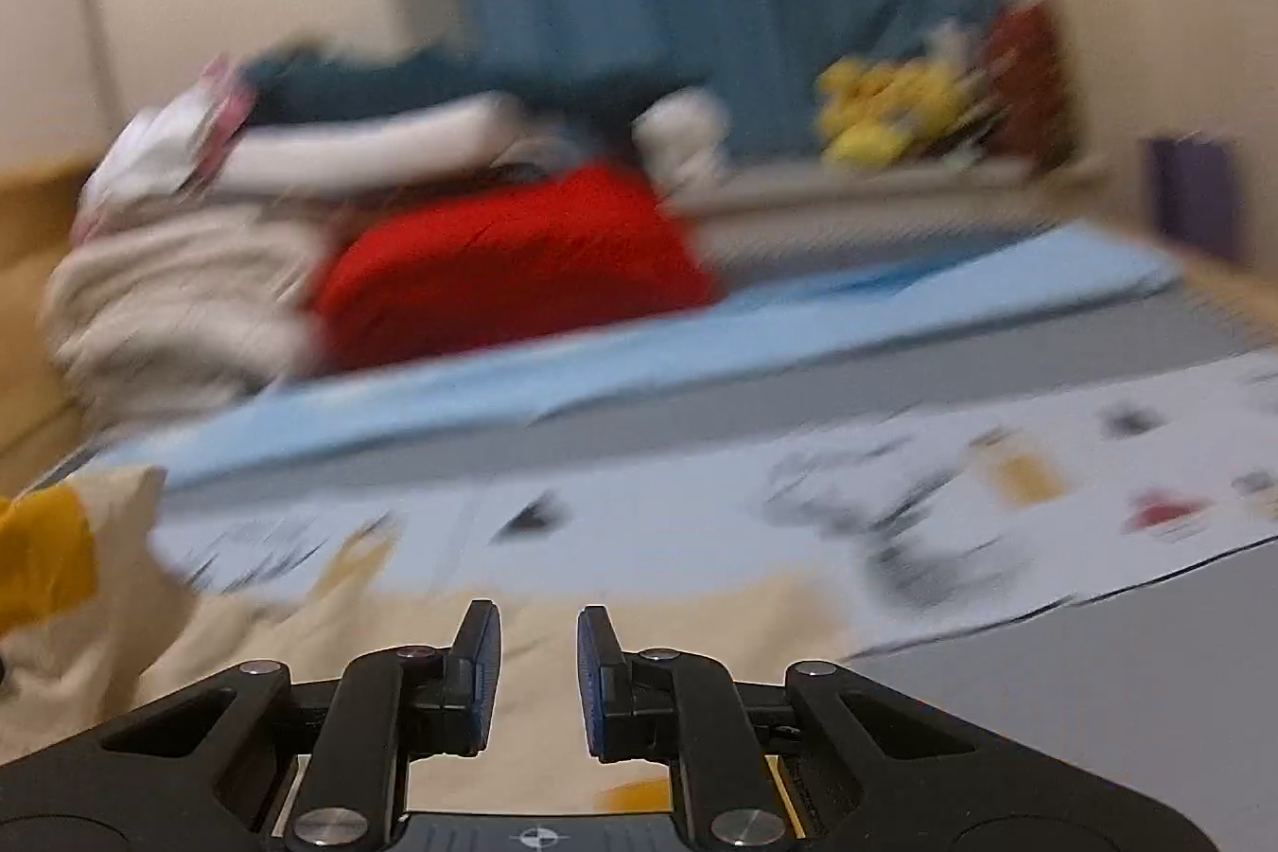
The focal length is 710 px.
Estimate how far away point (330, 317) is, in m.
1.013
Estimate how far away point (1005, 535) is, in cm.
47.2
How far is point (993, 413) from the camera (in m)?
0.642
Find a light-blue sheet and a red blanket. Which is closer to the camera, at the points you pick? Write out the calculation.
Light-blue sheet: at (1070, 266), depth ≈ 82.6 cm
Red blanket: at (582, 249), depth ≈ 92.9 cm
Comparison: 82.6 < 92.9
Answer: light-blue sheet
